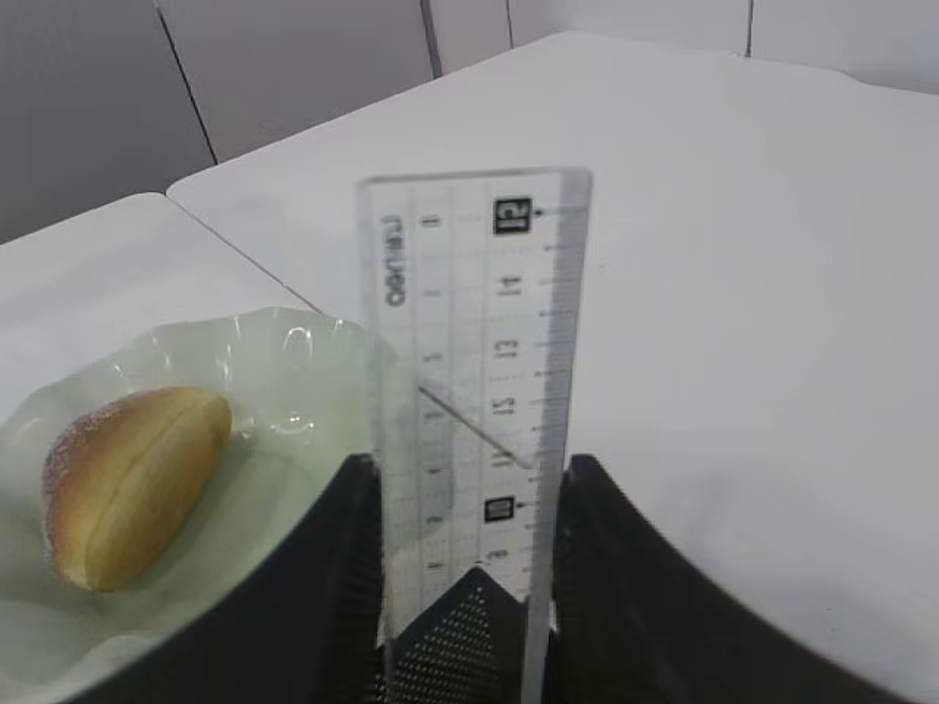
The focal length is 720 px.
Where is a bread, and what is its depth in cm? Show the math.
Location: (128, 483)
Endpoints: (64, 578), (176, 386)
Size in the image = √((176 − 64)² + (578 − 386)²) = 222 px
Physical size ≈ 10.3 cm
Depth = focal length × physical size ÷ size in the image = 720 × 10.3 ÷ 222 = 33.4 cm
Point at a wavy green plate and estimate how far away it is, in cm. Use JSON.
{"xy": [294, 424], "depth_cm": 40.9}
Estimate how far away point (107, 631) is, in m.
0.32
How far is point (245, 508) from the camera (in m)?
0.37
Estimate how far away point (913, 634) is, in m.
0.27
